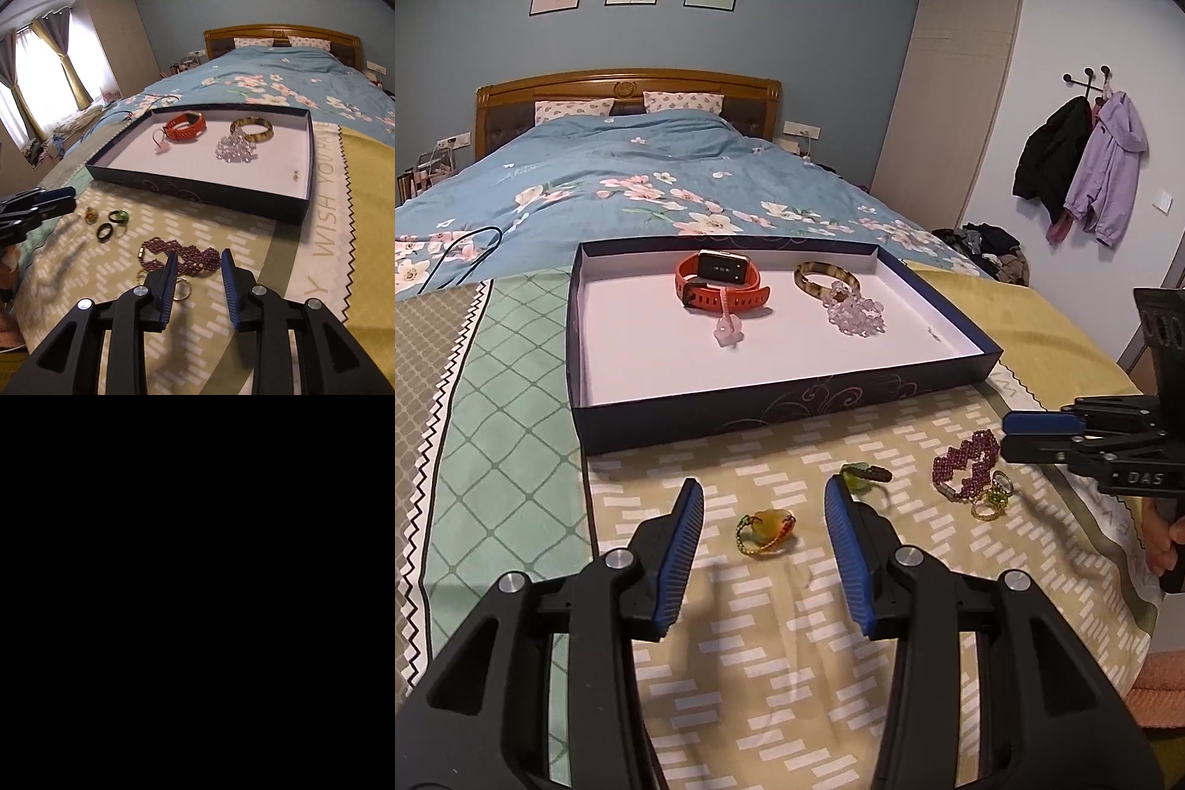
**Which one's nearer, the tray @ [613, 414] or the patterned cloth @ [759, 639]?
1) the patterned cloth 2) the tray**
1

**Given the amber pendant @ [768, 530] and the pink charm @ [726, 333], return the one closer to the camera.
1) the amber pendant 2) the pink charm**
1

**The point at [551, 458] closer than 30 cm to the lens?
1) Yes 2) No**
1

**Is the point at [687, 298] nearer to the camera than the point at [1066, 357], or the other way round?
1) the point at [687, 298] 2) the point at [1066, 357]**
1

**Which of the two, the point at [753, 333] or the point at [926, 224], is further from the camera?
1) the point at [926, 224] 2) the point at [753, 333]**
1

**Looking at this photo, what's the depth of the point at [792, 157]?
1) 306.5 cm 2) 30.8 cm 3) 66.2 cm 4) 142.5 cm**
4

**Q: distance between the amber pendant @ [768, 530] and the patterned cloth @ [759, 639]?
1) 4.5 cm 2) 6.7 cm**
1

